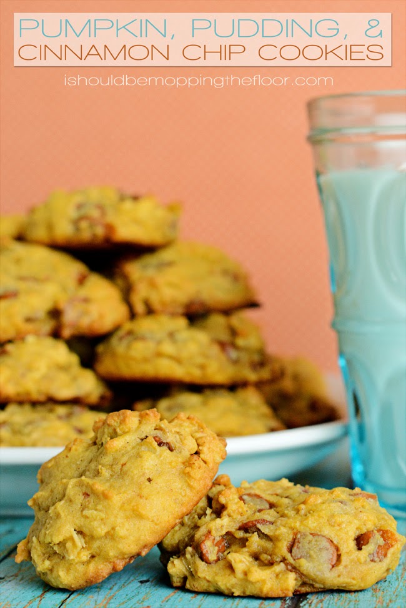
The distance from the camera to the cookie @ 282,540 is 29 cm.
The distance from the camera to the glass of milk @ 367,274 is 38 cm.
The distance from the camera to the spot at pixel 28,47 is 43 cm.
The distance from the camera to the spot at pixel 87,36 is 44 cm.
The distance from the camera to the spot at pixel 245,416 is 41 cm.
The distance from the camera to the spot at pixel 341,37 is 43 cm.
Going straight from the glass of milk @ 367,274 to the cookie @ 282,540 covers 12 cm.
